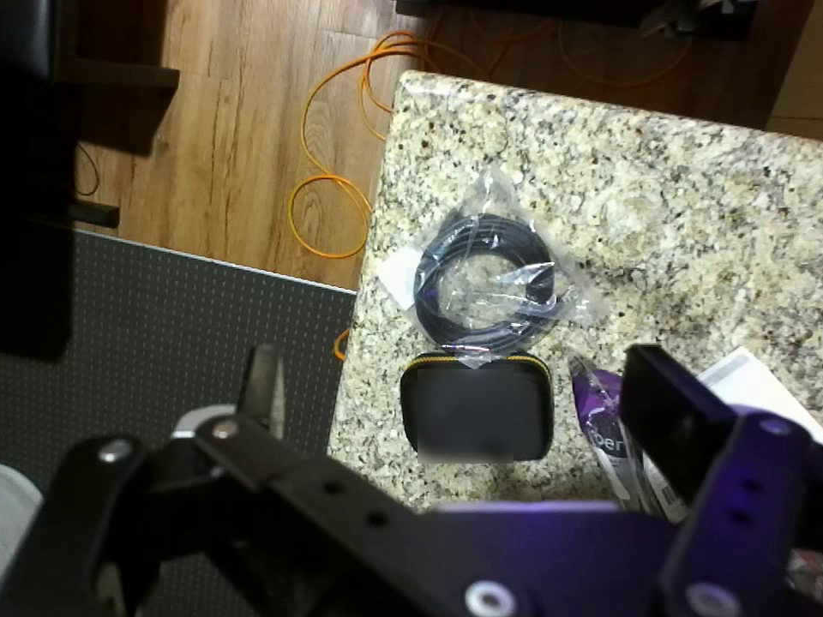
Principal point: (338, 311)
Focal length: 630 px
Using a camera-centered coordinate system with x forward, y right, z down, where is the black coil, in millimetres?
(554, 129, -67)
